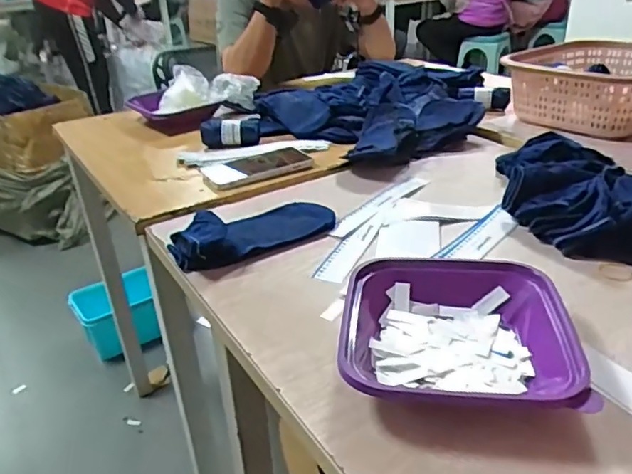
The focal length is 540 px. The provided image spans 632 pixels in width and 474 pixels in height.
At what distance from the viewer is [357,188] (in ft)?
2.68

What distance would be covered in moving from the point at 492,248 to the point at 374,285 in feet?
0.61

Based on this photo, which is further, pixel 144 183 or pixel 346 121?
pixel 346 121

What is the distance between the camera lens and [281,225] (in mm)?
662

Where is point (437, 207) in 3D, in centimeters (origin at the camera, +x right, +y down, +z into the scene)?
(16.1, -3.9, 72.2)

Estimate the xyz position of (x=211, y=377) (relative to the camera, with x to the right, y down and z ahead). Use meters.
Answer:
(-0.177, 0.239, 0.927)

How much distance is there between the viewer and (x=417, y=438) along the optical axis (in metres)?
0.40

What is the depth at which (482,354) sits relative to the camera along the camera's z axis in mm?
457

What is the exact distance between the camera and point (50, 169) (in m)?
2.30

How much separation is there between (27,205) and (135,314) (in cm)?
112.3

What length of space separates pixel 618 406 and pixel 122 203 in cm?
63.8

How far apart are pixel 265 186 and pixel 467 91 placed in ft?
1.76

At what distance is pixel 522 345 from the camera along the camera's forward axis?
0.47 metres

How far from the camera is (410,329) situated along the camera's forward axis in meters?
0.49

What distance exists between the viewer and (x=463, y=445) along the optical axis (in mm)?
386

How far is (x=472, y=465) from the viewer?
371 mm

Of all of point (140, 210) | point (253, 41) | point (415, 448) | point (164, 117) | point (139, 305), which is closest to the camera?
point (415, 448)

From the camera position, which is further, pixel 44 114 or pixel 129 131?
pixel 44 114

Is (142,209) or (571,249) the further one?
(142,209)

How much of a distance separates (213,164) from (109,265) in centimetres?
63.7

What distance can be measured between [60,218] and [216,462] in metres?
1.72

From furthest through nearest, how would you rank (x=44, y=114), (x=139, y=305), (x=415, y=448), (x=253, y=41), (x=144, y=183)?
(x=44, y=114) → (x=139, y=305) → (x=253, y=41) → (x=144, y=183) → (x=415, y=448)

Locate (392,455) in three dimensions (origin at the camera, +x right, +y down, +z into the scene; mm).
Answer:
(54, 153, 383)
